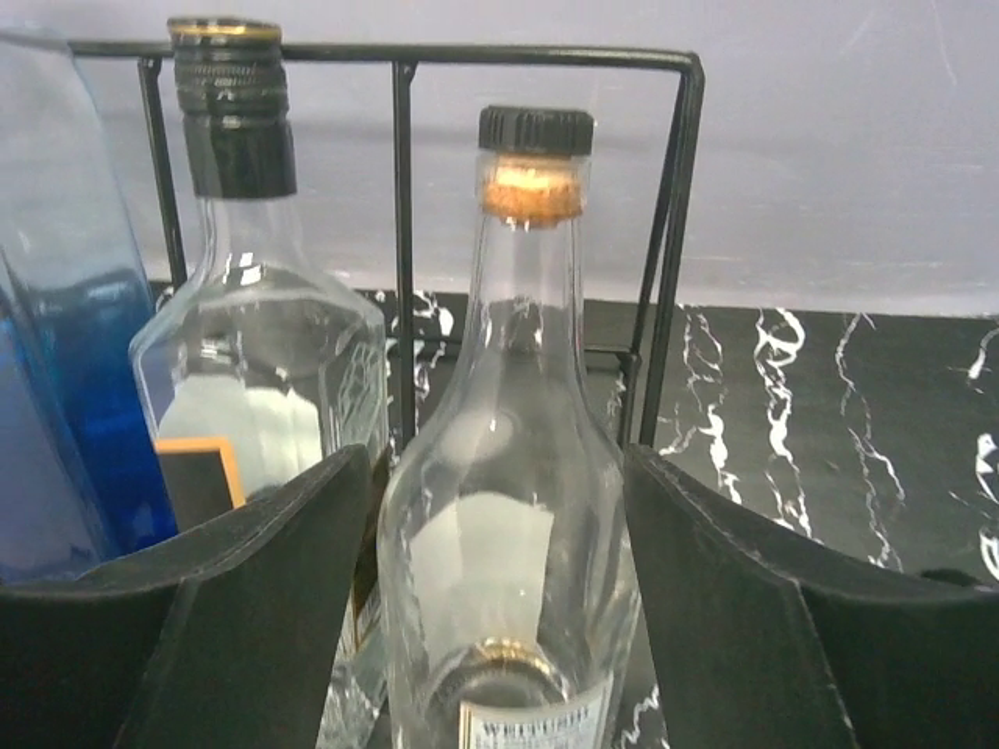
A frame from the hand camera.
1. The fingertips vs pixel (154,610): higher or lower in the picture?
Higher
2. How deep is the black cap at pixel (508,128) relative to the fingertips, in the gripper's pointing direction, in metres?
0.057 metres
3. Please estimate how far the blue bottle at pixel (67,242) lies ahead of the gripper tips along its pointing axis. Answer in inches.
3.1 inches
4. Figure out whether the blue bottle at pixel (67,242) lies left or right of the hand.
Left
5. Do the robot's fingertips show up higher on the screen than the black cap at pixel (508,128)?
No
